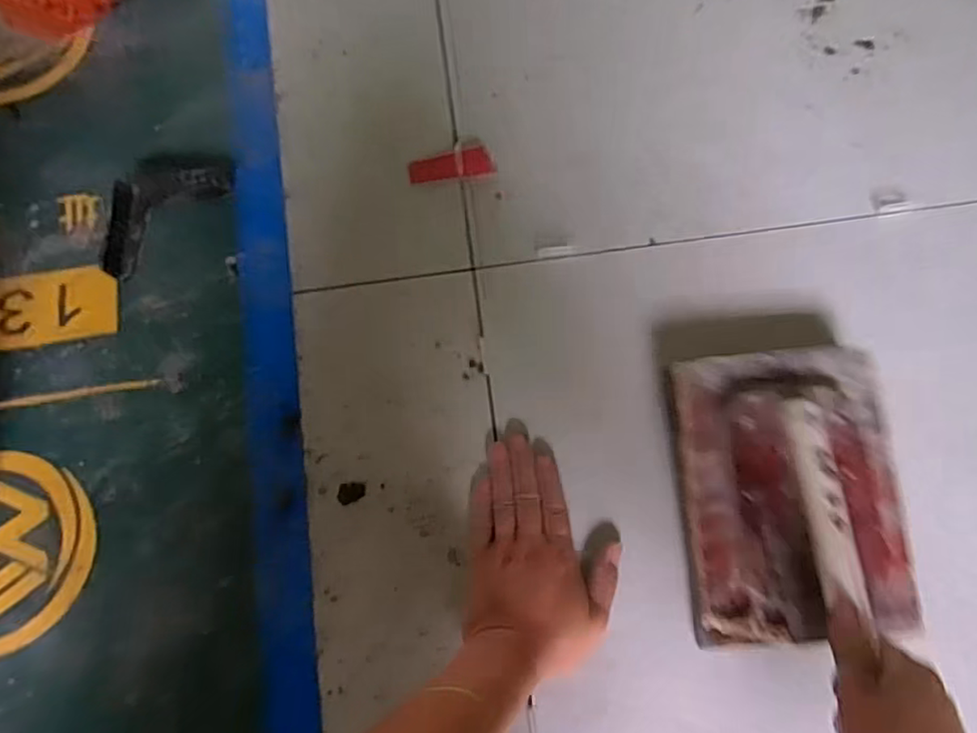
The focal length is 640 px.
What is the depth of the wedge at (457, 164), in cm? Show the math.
Edge pixels: (407, 170), (492, 159)
True span ≈ 7.7 cm
Span in pixels = √((492 − 407)² + (170 − 159)²) = 86 px
Depth = focal length × true span / span in pixels = 640 × 7.7 / 86 = 57.3 cm
